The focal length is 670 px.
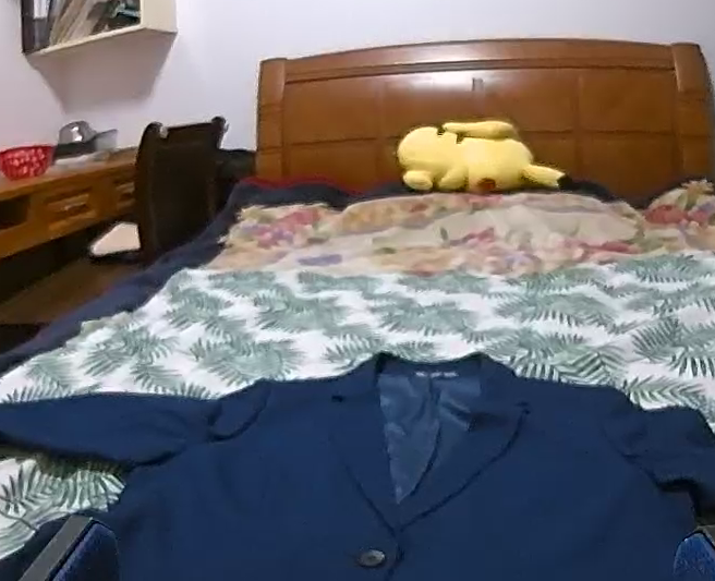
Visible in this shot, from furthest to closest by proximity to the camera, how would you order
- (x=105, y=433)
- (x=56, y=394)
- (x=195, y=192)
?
(x=195, y=192) → (x=56, y=394) → (x=105, y=433)

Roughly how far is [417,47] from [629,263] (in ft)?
3.95

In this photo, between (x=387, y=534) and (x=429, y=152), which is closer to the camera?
(x=387, y=534)

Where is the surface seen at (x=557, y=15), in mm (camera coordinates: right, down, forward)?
(628, -892, 1962)

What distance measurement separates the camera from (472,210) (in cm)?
171.1

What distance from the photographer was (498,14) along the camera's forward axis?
2006 millimetres

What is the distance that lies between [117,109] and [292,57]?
71.8cm

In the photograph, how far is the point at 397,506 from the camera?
51.8 centimetres

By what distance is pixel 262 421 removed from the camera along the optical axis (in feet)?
2.21

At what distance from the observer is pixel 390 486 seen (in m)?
0.55

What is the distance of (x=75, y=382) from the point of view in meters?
0.86

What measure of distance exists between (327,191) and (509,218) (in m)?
0.56

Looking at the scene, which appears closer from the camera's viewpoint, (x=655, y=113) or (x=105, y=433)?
(x=105, y=433)

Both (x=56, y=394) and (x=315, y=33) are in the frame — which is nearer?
(x=56, y=394)

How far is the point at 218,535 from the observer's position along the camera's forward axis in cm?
47.9

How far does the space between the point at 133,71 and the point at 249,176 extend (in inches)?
26.84

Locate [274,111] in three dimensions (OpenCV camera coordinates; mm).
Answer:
(-279, -593, 2160)

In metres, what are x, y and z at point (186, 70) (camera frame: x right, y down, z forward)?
(-0.616, -0.794, 2.272)

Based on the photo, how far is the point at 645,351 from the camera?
769 millimetres

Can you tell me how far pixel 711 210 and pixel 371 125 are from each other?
1.05 meters

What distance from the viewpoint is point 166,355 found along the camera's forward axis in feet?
2.96

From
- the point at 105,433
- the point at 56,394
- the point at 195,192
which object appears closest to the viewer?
the point at 105,433

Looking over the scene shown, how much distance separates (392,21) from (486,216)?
2.775ft
